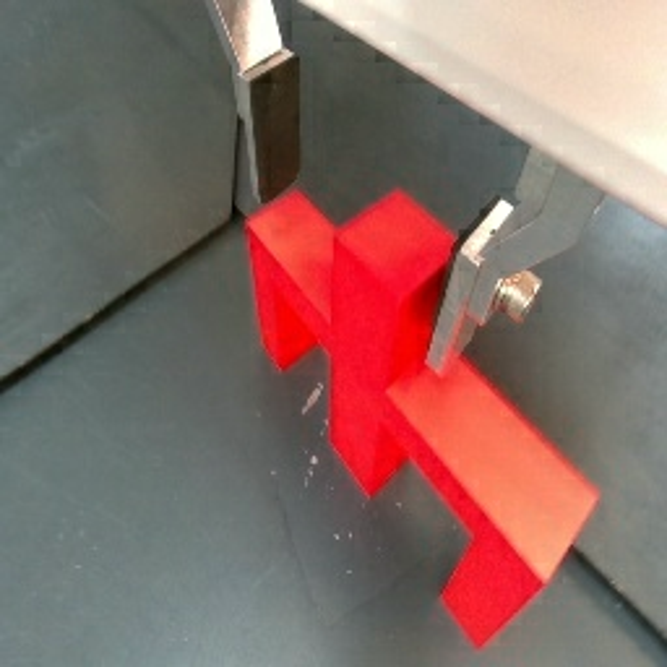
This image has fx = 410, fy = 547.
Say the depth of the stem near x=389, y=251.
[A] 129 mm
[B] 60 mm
A

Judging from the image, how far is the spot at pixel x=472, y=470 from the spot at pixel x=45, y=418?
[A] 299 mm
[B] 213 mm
B

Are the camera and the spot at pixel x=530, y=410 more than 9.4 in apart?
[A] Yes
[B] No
B

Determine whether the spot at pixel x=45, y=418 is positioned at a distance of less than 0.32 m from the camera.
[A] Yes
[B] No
A

